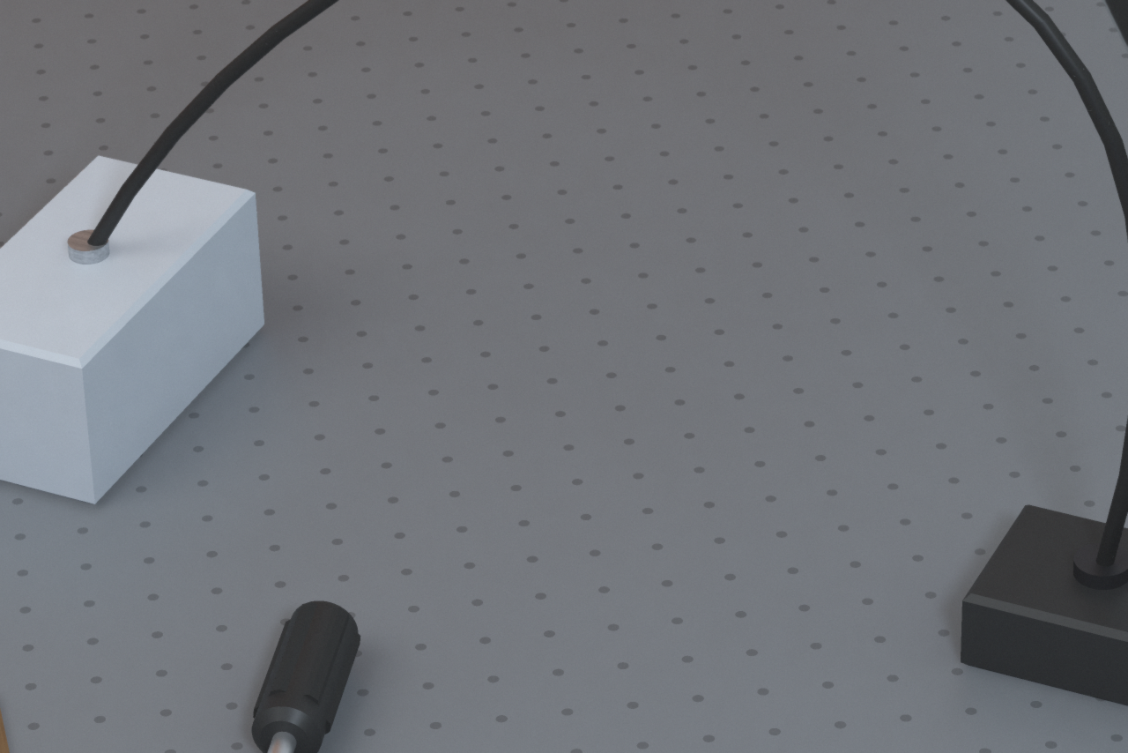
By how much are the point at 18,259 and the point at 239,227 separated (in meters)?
0.076

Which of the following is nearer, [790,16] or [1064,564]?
[1064,564]

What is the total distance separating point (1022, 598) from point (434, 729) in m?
0.179

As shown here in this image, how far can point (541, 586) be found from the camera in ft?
4.720

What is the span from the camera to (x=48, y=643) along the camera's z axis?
142.0 cm

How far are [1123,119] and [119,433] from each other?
40.4 cm

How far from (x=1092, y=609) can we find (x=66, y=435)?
330 mm

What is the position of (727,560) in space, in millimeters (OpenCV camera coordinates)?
(51, 57, 1448)

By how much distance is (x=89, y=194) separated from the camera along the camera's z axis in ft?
5.030

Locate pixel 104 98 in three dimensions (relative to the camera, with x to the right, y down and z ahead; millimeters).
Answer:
(-167, -101, 1697)

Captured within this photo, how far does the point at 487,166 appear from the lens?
165.0 centimetres

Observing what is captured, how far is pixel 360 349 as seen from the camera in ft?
5.095

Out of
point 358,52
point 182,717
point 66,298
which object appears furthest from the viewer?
point 358,52

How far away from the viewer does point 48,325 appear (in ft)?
4.812

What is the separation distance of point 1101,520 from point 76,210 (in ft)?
1.145

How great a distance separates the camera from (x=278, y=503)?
1480mm

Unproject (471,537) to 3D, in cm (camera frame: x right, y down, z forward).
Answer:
(-2.9, 5.0, 146.1)

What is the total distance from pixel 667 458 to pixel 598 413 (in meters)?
0.035

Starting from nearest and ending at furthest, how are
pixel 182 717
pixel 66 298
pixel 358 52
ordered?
1. pixel 182 717
2. pixel 66 298
3. pixel 358 52

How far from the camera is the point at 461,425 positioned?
1.514 metres

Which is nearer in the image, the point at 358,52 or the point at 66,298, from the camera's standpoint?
the point at 66,298

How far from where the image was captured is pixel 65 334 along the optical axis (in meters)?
1.462
